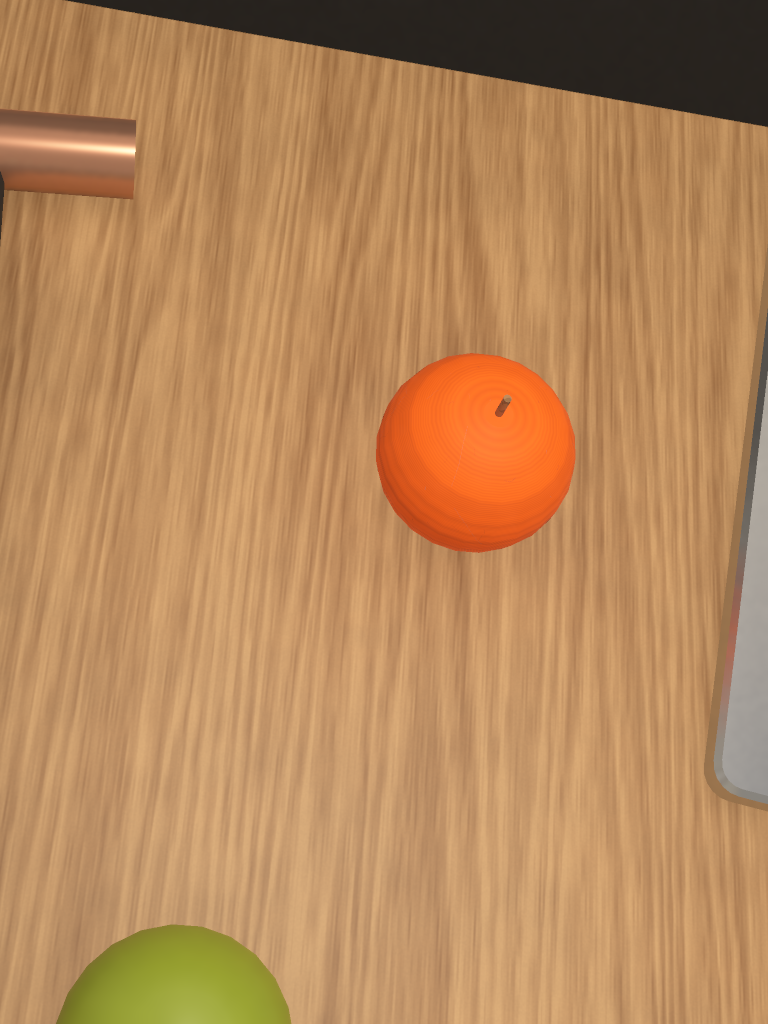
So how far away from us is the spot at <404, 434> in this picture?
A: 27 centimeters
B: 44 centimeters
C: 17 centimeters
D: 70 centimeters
B

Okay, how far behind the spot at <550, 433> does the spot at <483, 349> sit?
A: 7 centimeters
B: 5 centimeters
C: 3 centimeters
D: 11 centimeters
A

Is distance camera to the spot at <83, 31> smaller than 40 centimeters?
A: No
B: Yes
A

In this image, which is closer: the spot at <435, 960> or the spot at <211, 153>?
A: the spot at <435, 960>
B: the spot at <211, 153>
A

